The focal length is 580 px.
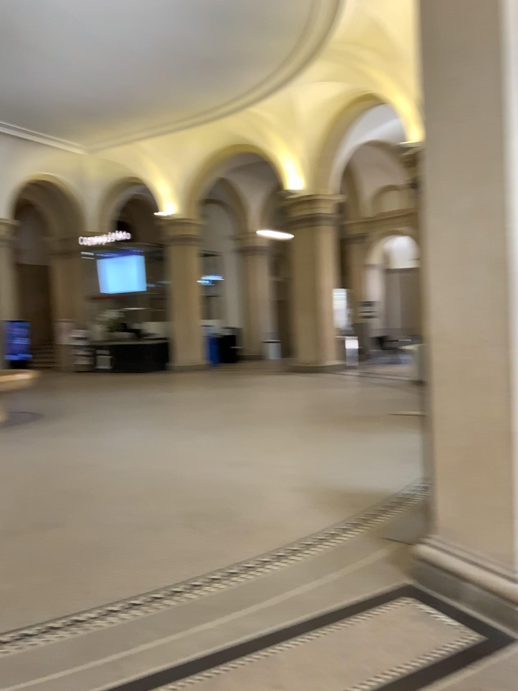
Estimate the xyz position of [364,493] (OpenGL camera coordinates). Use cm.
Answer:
(86, -124, -477)

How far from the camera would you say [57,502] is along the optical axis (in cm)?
489

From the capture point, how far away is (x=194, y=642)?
2.72m

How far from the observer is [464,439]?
2982 millimetres

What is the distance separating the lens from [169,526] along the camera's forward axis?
14.0 feet

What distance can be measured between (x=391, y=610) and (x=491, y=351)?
1.40 metres

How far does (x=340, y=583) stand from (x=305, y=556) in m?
0.42

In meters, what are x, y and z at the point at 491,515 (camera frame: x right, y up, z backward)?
(1.14, -0.85, -2.83)

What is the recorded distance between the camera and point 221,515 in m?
4.44

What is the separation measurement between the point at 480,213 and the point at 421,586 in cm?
200

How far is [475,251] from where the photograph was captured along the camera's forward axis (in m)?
2.85

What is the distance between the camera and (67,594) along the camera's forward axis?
327cm

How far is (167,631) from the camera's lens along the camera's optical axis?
2.83 m

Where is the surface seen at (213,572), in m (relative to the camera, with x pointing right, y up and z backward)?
(-0.28, -1.37, -3.46)

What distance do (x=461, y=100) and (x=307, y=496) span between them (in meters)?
3.19

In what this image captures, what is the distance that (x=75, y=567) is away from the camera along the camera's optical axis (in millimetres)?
3627

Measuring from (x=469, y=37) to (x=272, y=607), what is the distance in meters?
3.02
